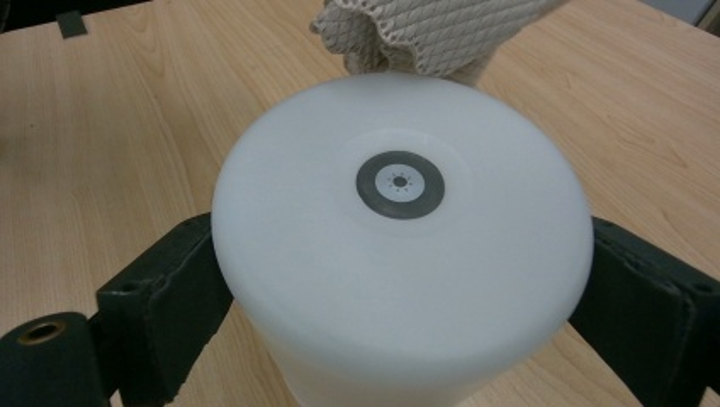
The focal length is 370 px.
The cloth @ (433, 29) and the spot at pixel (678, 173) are 24.1 cm apart.
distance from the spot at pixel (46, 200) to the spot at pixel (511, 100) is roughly 32.8 cm
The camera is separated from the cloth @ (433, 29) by 9.9 cm.
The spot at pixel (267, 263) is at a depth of 6.5 cm.
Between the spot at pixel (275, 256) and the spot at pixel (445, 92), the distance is 5.6 cm.
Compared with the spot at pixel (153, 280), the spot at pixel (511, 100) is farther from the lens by 22.6 cm.
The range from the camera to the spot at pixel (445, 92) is 8.9 cm.
